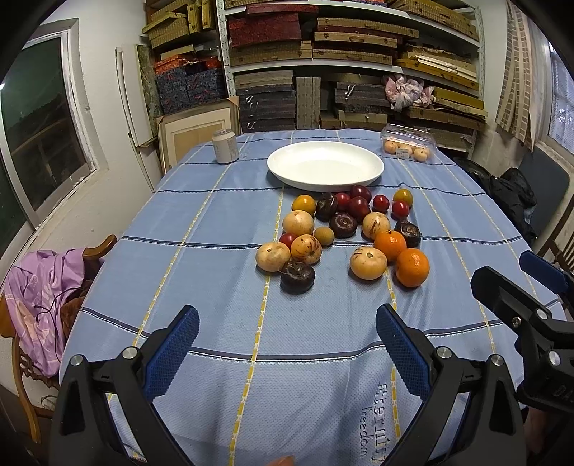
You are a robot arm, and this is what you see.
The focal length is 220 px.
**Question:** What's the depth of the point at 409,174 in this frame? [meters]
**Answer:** Roughly 0.471 m from the viewpoint.

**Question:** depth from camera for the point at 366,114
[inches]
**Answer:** The depth is 49.4 in.

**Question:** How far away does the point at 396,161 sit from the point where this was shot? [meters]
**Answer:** Depth: 0.529 m.

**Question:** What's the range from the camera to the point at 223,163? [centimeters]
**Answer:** Close to 56.8 cm.

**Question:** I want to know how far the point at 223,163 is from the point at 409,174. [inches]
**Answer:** They're about 19.4 in apart.

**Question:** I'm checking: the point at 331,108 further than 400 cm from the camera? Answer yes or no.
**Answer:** no

